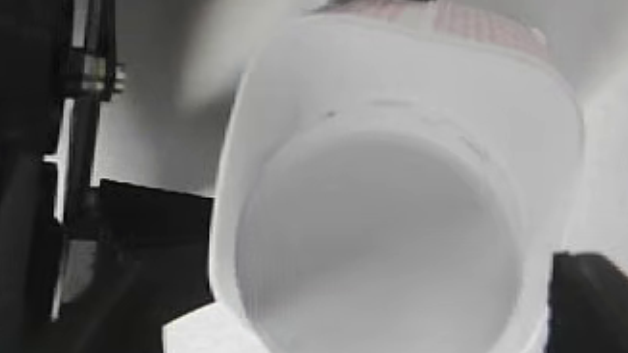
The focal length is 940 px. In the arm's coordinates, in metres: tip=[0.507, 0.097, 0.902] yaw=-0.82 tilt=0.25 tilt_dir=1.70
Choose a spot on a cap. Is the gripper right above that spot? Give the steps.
Cap: pixel (388, 254)
Going straight down, the gripper lands at: (360, 317)
Gap right in the picture ≈ 0.004 m
Gap up in the picture ≈ 0.009 m
Picture right, in the arm's axes = (cos(yaw), sin(yaw)) = (cos(-0.82), sin(-0.82)) = (0.682, -0.731)
Picture up, in the arm's axes = (-sin(yaw), cos(yaw)) = (0.731, 0.682)
Move = gap right · picture right + gap up · picture up = 0.004 · (0.682, -0.731) + 0.009 · (0.731, 0.682) = (0.009, 0.003) m
New position = tip + move = (0.507, 0.097) + (0.009, 0.003) = (0.516, 0.100) m
Length of the move = √(0.009² + 0.003²) = 0.009 m
Lined up (within 0.02 m)? 0.009 < 0.02, so yes
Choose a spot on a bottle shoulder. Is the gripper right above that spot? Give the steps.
Bottle shoulder: pixel (513, 108)
Going straight down, the gripper lands at: (360, 317)
Gap right in the picture ≈ 0.018 m
Gap up in the picture ≈ 0.021 m
Picture right, in the arm's axes = (cos(yaw), sin(yaw)) = (cos(-0.82), sin(-0.82)) = (0.682, -0.731)
Picture up, in the arm's axes = (-sin(yaw), cos(yaw)) = (0.731, 0.682)
Move = gap right · picture right + gap up · picture up = 0.018 · (0.682, -0.731) + 0.021 · (0.731, 0.682) = (0.028, 0.001) m
New position = tip + move = (0.507, 0.097) + (0.028, 0.001) = (0.535, 0.098) m
Length of the move = √(0.028² + 0.001²) = 0.028 m
Lined up (within 0.02 m)? 0.028 ≥ 0.02, so no
